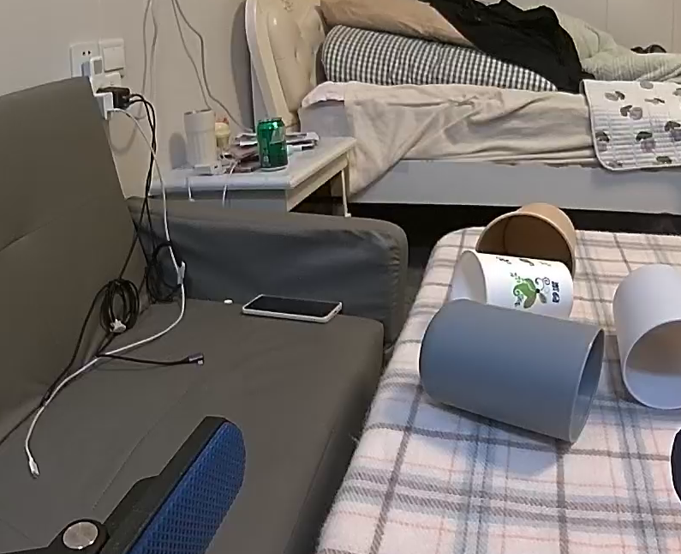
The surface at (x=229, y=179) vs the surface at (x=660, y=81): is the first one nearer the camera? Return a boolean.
true
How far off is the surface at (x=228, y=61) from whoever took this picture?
~1.49 m
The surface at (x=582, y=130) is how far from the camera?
~1.38 m
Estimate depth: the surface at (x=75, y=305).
~0.80 m
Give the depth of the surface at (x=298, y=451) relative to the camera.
~0.59 m
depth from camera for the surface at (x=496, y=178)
~1.48 m
